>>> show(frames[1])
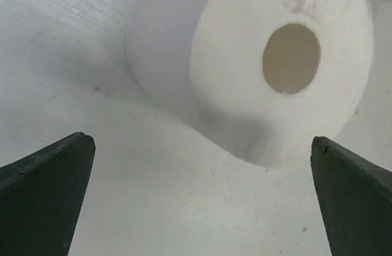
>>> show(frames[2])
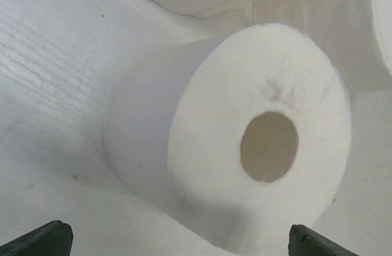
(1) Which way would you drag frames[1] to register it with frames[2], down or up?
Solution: down
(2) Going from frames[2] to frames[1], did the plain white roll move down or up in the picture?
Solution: up
